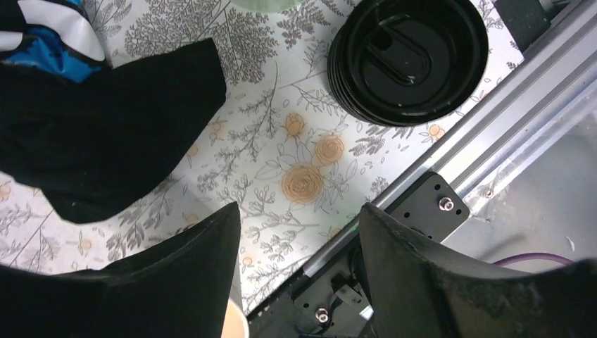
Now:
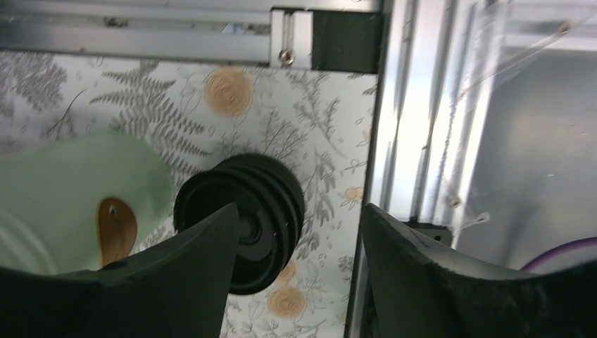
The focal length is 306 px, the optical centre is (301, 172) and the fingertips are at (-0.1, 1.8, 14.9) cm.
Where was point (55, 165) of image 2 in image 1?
out of view
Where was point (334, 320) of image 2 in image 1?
[323, 230]
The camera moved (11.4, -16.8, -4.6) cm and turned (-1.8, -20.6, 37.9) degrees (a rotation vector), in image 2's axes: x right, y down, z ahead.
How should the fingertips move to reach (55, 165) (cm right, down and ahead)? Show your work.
In image 1: out of view, so can't triangulate
Estimated depth ≈ 18.0 cm
Right of the camera ≈ -14.7 cm
Down from the camera ≈ -0.4 cm
Offset = (right, down, depth) - fingertips = (-14.7, -0.4, 18.0) - (-0.1, 1.8, 14.9) = (-14.6, -2.2, 3.1) cm
Would the fingertips close on that exact spot? no
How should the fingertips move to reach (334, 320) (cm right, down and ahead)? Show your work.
In image 1: (323, 230)
Lens distortion: small
With the camera's turn undone = (323, 230) rotated by (1.8, 20.6, -37.9) degrees = (466, 160)
Shift in y = 160 - 320 = -160 px
Pixels from centre = 160 - 172 = -12 px
Depth = (focal length * move down - pixels from centre * move ahead) / shift = (306 * (-16.8) - (-12) * (-4.6)) / (-160) = (-5140.8 - 55.2) / (-160) = -5196 / (-160) = 32.5 cm
Right of the camera ≈ 3.5 cm
Down from the camera ≈ 15.9 cm
Offset = (right, down, depth) - fingertips = (3.5, 15.9, 32.5) - (-0.1, 1.8, 14.9) = (3.6, 14.1, 17.6) cm
Would the fingertips close on that exact spot? no
